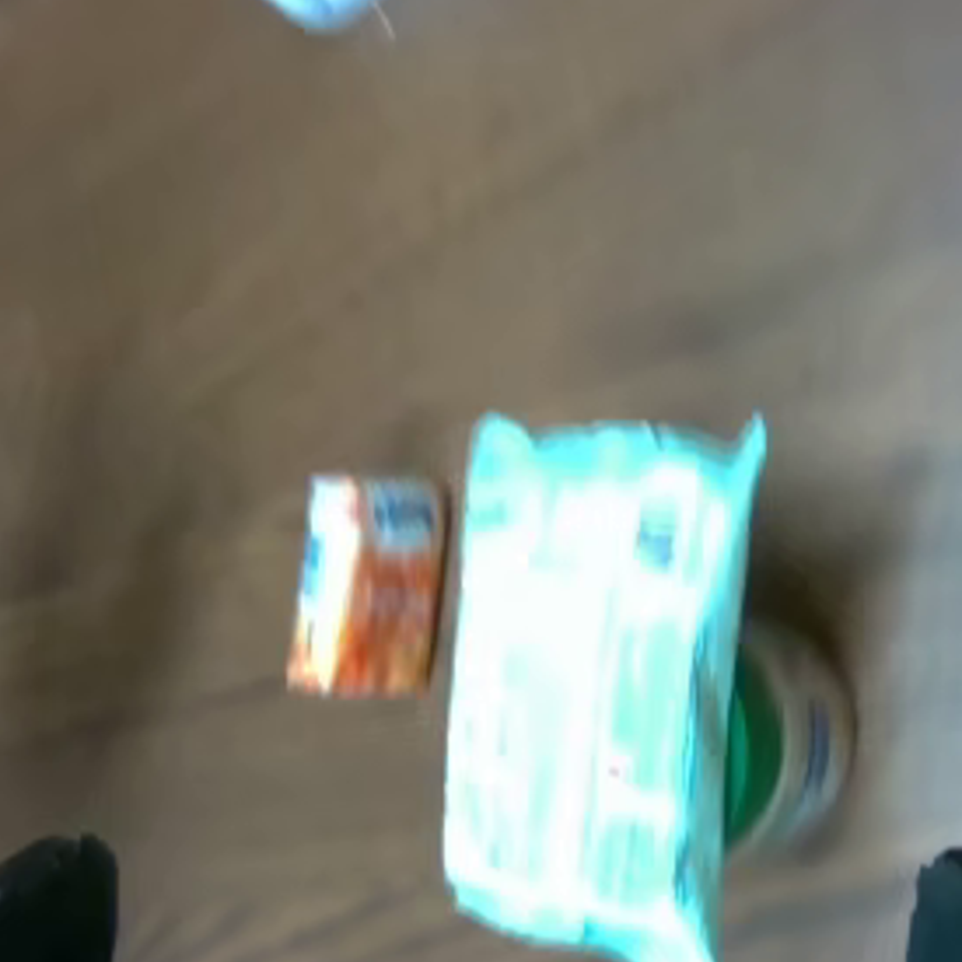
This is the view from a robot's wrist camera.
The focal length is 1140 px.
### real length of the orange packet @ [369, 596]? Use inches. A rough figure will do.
Best guess, 3 in.

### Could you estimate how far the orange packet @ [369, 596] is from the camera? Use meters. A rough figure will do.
Around 0.40 m.

